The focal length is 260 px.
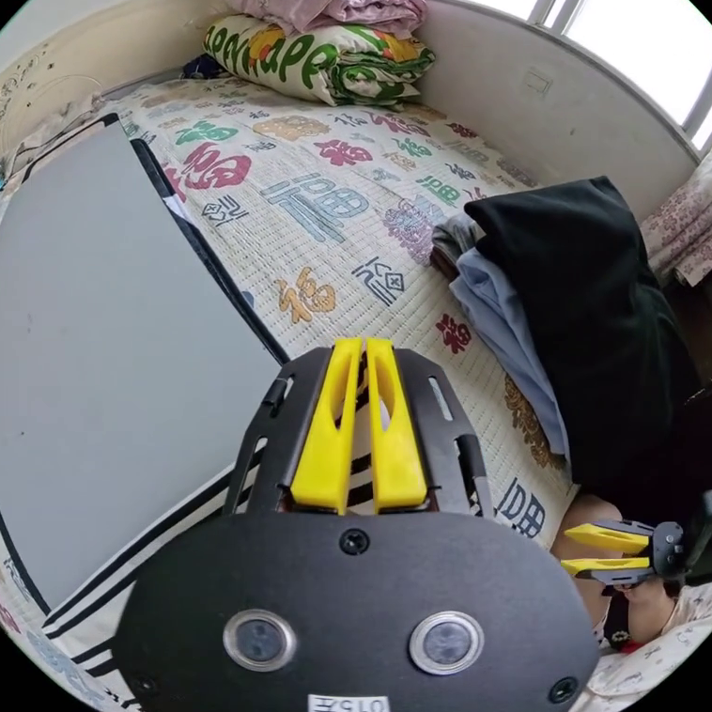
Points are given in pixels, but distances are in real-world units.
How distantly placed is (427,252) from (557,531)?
522mm

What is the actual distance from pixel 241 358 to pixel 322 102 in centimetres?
110.5

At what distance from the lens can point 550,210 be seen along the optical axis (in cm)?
26.3

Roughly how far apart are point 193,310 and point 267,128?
653 mm

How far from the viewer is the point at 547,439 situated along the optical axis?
0.342m

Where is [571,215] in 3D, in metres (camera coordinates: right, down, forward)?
(0.298, -0.187, 0.255)

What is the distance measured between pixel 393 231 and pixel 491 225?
0.205m

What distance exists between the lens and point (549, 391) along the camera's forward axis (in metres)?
0.306

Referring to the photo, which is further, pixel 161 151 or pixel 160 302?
pixel 161 151

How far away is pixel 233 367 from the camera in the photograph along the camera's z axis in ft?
0.898

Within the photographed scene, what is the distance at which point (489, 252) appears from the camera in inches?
12.03

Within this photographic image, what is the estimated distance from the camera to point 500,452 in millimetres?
317

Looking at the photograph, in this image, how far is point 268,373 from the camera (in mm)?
280

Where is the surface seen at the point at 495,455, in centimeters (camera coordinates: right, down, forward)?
(18.6, 13.6, 31.4)

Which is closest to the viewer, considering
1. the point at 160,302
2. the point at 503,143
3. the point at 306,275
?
the point at 160,302

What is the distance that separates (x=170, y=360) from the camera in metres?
0.260

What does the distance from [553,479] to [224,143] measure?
987mm

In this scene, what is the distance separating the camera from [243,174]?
1.422 feet

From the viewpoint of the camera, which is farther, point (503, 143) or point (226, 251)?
point (503, 143)

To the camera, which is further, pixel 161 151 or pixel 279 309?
pixel 161 151

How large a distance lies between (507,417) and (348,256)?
1.116 feet

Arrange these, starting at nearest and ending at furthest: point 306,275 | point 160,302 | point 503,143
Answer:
point 160,302
point 306,275
point 503,143

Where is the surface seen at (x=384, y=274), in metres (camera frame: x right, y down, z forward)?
(0.044, -0.125, 0.395)
